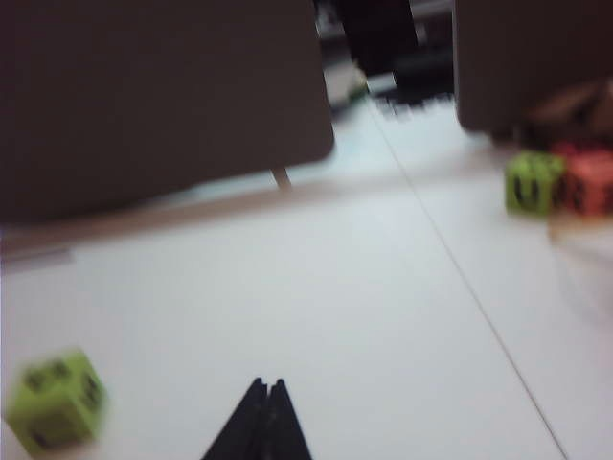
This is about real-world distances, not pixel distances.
<question>how far away is the spot at pixel x=456, y=195 from the spot at pixel x=198, y=275</question>
<answer>36.1 cm</answer>
<question>For this image, determine the depth of the spot at pixel x=203, y=261.</question>
<answer>56.7 cm</answer>
<question>Give the 3D distance separating the spot at pixel x=206, y=96 and the spot at pixel x=464, y=158.</question>
<answer>42.1 cm</answer>
<question>What's the camera's distance to the spot at pixel x=464, y=158?</question>
<answer>71.2 cm</answer>
<question>What's the z-distance of the spot at pixel x=198, y=275 from the camera?</question>
<answer>53.8 cm</answer>
<question>what depth is the spot at pixel x=206, y=96 at</question>
<answer>66.9 cm</answer>
<question>What's the distance to the spot at pixel x=32, y=418 from the camera position?</question>
<answer>32.9 cm</answer>
<question>which is deeper the spot at pixel x=456, y=195 or the spot at pixel x=360, y=98</question>
<answer>the spot at pixel x=360, y=98</answer>
